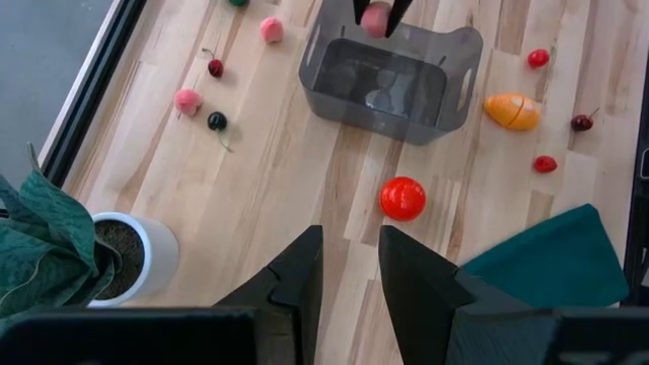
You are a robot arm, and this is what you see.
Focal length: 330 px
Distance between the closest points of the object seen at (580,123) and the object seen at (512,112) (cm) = 6
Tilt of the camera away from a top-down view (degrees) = 11
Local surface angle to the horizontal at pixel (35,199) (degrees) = 57
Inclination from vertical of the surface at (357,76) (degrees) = 89
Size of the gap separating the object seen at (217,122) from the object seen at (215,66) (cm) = 5
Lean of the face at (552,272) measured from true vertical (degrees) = 89
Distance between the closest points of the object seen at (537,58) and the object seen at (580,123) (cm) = 8
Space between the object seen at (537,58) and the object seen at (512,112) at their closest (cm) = 7
